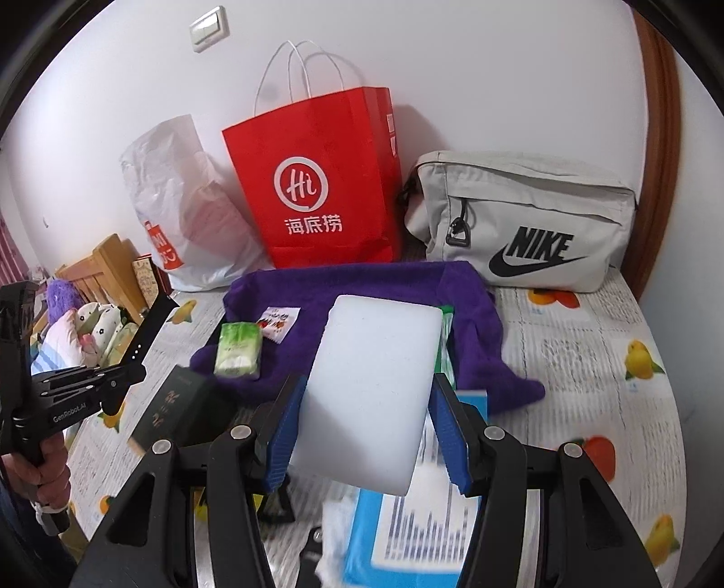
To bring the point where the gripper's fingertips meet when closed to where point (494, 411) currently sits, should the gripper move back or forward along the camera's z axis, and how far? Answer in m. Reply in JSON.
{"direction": "forward", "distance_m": 0.092}

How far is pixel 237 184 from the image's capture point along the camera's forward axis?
0.499 m

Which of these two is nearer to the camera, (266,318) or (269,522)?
(269,522)

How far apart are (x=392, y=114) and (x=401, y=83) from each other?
0.200ft

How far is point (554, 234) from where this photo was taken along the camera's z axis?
11.34 inches

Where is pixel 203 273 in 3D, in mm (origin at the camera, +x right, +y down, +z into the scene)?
(-294, -62, 435)

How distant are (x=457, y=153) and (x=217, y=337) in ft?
1.306

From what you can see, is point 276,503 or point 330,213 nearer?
point 276,503

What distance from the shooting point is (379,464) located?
9.5 centimetres

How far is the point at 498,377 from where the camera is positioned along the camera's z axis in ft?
0.735

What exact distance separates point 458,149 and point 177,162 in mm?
443

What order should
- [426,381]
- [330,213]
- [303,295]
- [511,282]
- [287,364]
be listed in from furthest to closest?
1. [303,295]
2. [330,213]
3. [511,282]
4. [287,364]
5. [426,381]

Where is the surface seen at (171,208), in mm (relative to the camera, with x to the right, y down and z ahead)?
(-309, -157, 338)

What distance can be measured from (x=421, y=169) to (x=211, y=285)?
0.403 meters

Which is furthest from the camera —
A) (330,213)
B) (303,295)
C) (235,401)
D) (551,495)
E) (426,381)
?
(303,295)

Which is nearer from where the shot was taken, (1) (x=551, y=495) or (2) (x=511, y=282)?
(1) (x=551, y=495)

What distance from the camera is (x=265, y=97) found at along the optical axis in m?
0.369

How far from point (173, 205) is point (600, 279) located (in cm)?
66.2

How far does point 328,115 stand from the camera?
0.919 feet

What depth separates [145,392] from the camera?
0.318 meters

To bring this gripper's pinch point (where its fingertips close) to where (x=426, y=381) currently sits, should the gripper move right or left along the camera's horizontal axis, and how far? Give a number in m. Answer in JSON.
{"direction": "right", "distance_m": 0.022}

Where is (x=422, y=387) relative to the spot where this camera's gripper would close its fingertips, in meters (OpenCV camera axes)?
(0.020, -0.005, -0.025)

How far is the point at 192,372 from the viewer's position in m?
0.257

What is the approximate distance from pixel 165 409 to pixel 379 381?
25.7 cm

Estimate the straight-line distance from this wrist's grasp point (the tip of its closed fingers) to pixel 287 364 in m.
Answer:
0.219

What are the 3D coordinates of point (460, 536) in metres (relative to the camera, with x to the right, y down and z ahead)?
(0.058, 0.144, 0.124)

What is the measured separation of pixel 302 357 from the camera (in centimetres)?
32.7
